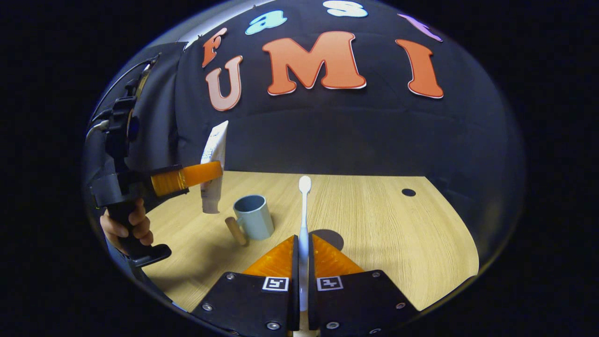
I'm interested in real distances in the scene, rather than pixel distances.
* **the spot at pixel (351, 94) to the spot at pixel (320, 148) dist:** 265 millimetres
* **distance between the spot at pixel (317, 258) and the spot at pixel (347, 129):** 503 millimetres
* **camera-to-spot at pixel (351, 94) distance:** 428 millimetres
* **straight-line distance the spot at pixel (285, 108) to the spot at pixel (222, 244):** 556 millimetres
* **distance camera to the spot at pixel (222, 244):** 276 millimetres
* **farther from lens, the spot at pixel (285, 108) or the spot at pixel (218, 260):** the spot at pixel (285, 108)
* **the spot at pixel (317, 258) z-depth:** 98 millimetres
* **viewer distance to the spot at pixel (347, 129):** 505 millimetres
